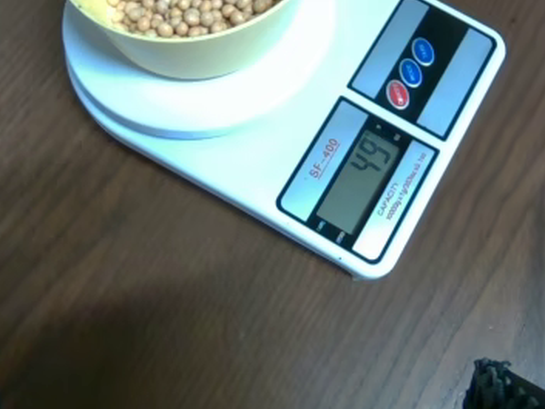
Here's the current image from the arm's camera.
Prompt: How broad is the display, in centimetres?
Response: The span of the display from edge to edge is 2.0 centimetres.

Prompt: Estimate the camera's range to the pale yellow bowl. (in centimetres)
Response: The distance between the lens and the pale yellow bowl is 21.4 centimetres.

